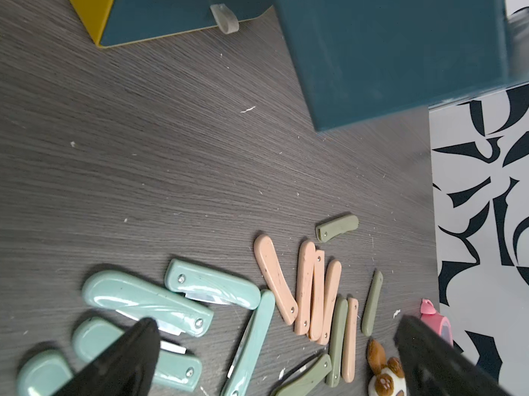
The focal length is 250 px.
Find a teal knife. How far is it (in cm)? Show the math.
Location: (117, 290)
Endpoints: (86, 281), (209, 325)
Span in the image = sqrt((209 - 86)^2 + (325 - 281)^2) = 131 px
Actual span ≈ 9.7 cm
Distance from the camera = focal length * actual span / span in the image = 250 * 9.7 / 131 = 18.5 cm
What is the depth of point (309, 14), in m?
0.082
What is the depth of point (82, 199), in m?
0.169
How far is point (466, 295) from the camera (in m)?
0.687
